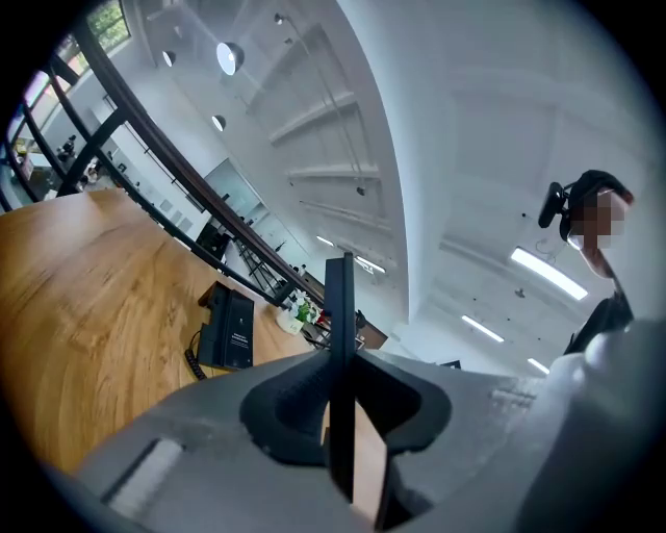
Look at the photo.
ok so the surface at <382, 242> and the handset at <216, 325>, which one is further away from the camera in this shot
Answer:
Looks like the surface at <382, 242>.
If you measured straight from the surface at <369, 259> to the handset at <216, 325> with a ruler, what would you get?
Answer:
Approximately 5.13 meters.
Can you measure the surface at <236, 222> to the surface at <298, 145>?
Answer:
Looks like 4.52 meters.
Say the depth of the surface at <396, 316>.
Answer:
The camera is 4.70 meters from the surface at <396, 316>.
